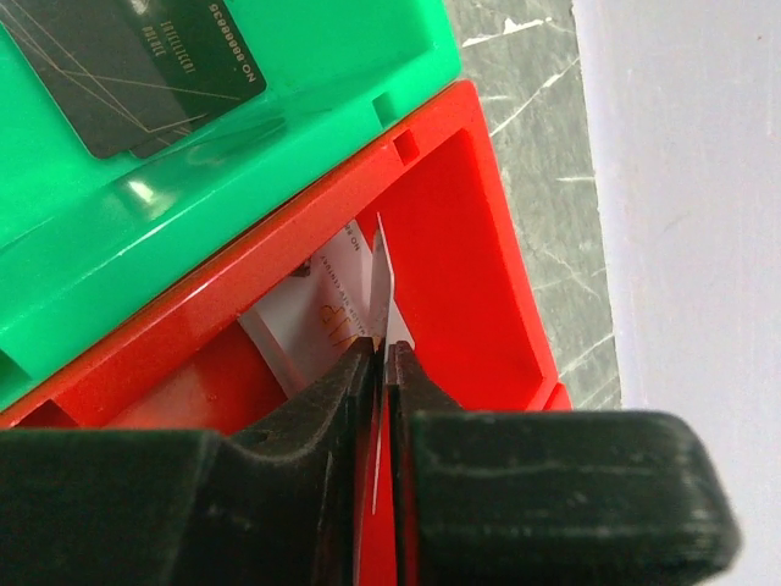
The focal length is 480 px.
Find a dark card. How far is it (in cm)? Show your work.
Location: (137, 72)
Edge pixels: (40, 79), (262, 79)
Size in the image = 262 - 40 = 222 px
True size ≈ 6.4 cm
Depth = focal length * true size / size in the image = 480 * 6.4 / 222 = 13.8 cm
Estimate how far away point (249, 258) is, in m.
0.087
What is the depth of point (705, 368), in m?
0.435
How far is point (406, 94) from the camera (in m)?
0.117
